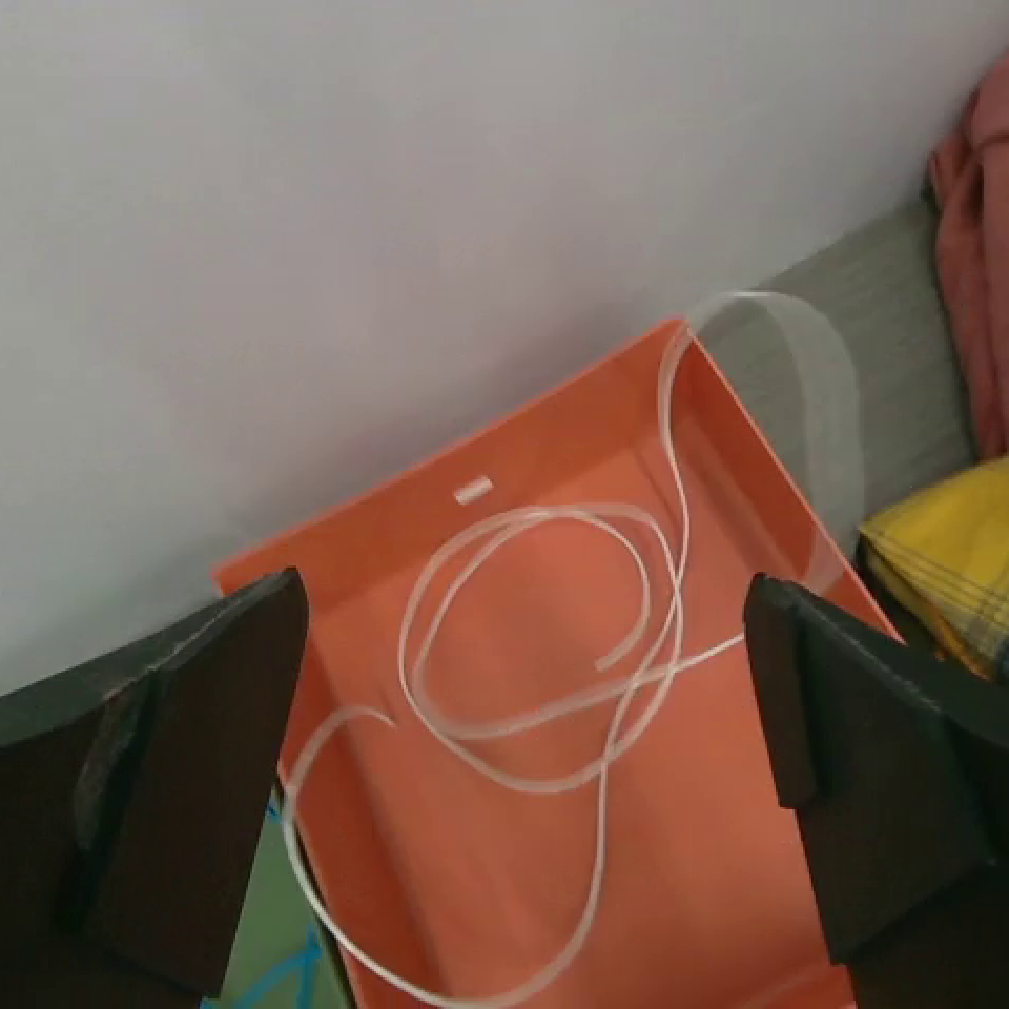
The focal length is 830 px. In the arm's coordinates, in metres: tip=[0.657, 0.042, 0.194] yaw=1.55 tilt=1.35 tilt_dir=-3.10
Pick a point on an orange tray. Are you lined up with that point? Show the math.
Orange tray: pixel (452, 873)
Going straight down, the gripper lands at: (643, 755)
Gap right in the image ≈ -0.067 m
Gap up in the image ≈ -0.037 m
Image right, in the arm's axes = (cos(yaw), sin(yaw)) = (cos(1.55), sin(1.55)) = (0.021, 1.000)
Image up, in the arm's axes = (-sin(yaw), cos(yaw)) = (-1.000, 0.021)
Move = gap right × image right + gap up × image up = -0.067 × (0.021, 1.000) + (-0.037) × (-1.000, 0.021) = (0.036, -0.068) m
Goal = tip + move = (0.657, 0.042) + (0.036, -0.068) = (0.693, -0.026) m
Distance to move = √(0.036² + (-0.068)²) = 0.077 m
Lined up (within 0.02 m)? 0.077 ≥ 0.02, so no
